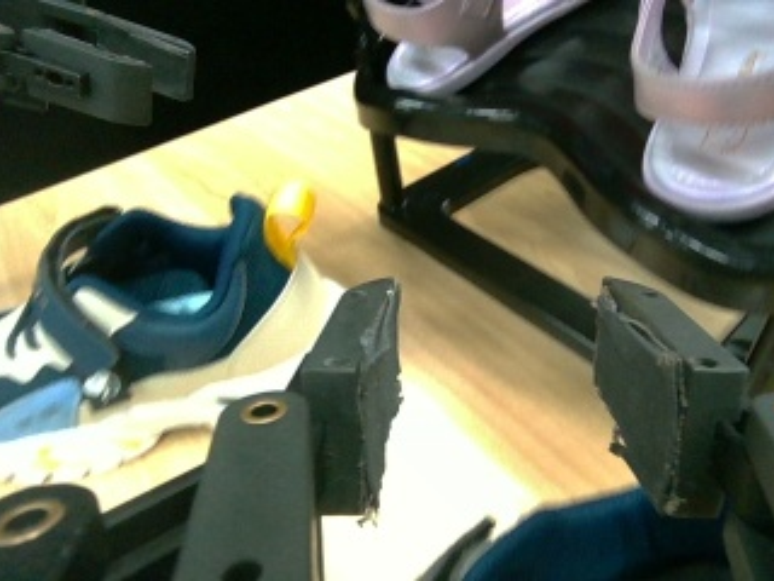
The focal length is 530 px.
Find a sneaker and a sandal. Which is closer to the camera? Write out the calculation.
Sneaker: at (54, 393), depth ≈ 22.1 cm
Sandal: at (738, 105), depth ≈ 14.7 cm
Depths: 14.7 < 22.1
Answer: sandal
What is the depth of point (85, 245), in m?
0.231
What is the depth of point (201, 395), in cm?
23.2
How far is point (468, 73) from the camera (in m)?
0.261
